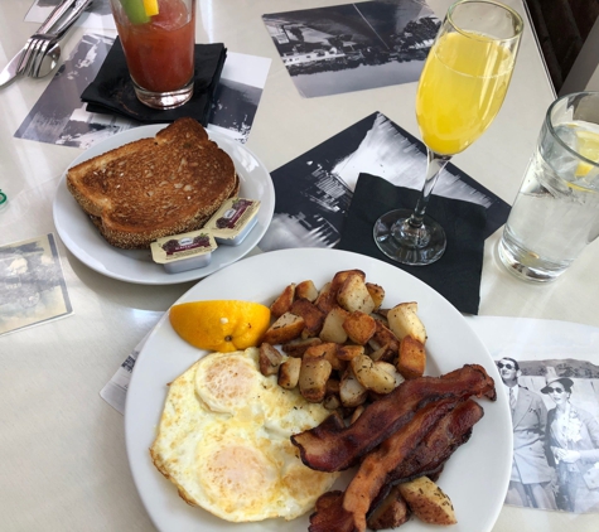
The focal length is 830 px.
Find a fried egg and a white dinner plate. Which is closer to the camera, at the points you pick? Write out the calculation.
Fried egg: pixel (237, 441), depth ≈ 49.8 cm
White dinner plate: pixel (141, 260), depth ≈ 59.3 cm
Compare the depths: 49.8 < 59.3
Answer: fried egg
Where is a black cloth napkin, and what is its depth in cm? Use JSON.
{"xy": [441, 211], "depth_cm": 65.4}
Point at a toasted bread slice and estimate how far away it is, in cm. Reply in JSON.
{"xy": [154, 185], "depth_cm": 63.6}
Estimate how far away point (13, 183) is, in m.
0.648
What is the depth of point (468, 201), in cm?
66.4
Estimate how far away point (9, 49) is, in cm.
75.8
